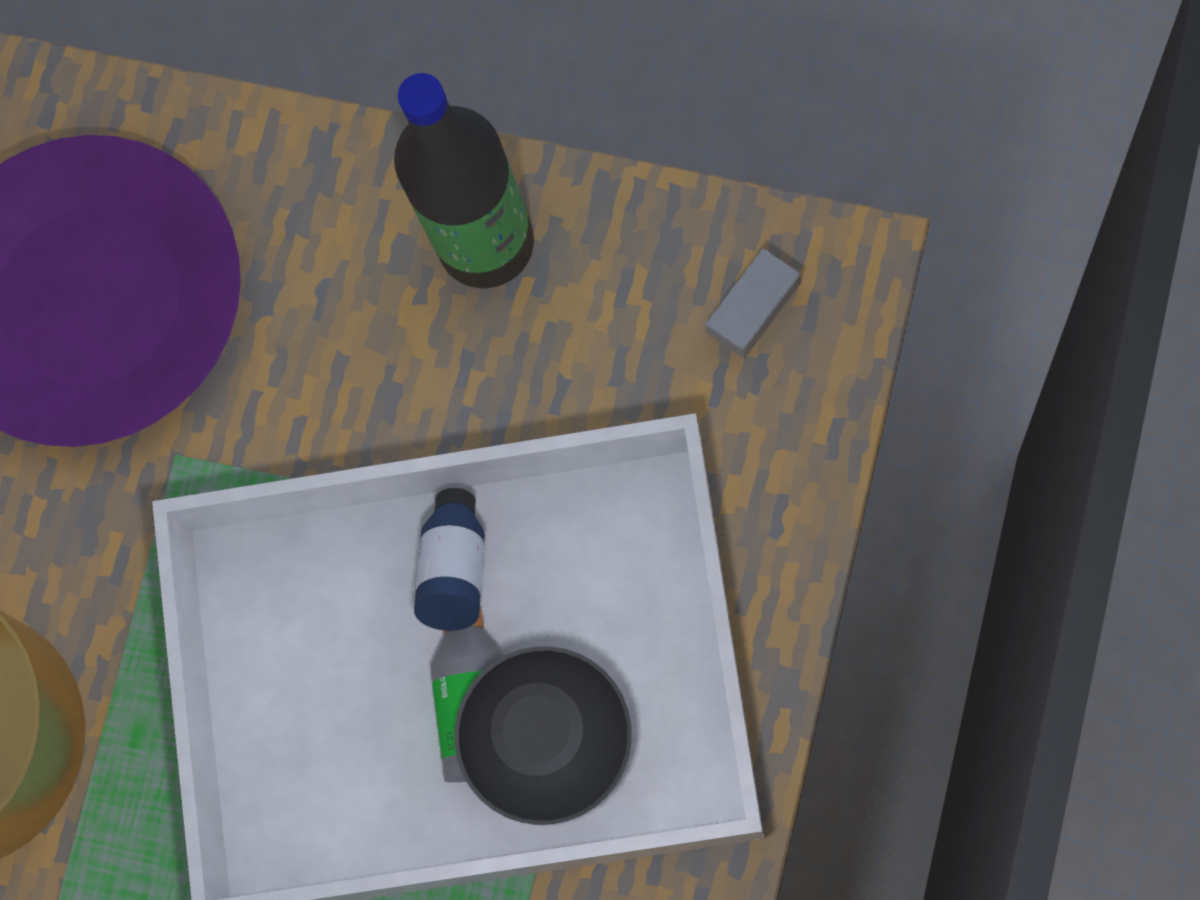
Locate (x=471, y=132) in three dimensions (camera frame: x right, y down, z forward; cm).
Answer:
(-8.7, -21.6, 158.2)

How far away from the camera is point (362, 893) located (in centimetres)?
163.1

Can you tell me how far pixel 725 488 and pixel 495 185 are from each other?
0.967ft

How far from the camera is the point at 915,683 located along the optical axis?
2417mm

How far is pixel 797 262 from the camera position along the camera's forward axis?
1.772 metres

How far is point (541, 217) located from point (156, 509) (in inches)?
14.61

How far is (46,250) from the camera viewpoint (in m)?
1.827

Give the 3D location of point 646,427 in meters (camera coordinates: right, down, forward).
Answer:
(0.033, -0.016, 1.673)

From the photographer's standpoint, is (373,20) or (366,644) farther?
(373,20)

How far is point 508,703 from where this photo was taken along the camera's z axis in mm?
1651

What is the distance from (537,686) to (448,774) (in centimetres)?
8.9

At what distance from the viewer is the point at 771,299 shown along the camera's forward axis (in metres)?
1.741

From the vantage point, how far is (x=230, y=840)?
67.12 inches

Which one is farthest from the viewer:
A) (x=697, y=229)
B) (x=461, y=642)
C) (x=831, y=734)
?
(x=831, y=734)

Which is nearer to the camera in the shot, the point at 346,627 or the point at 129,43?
the point at 346,627

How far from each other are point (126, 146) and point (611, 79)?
0.887 metres

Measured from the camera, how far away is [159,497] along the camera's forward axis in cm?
177.6
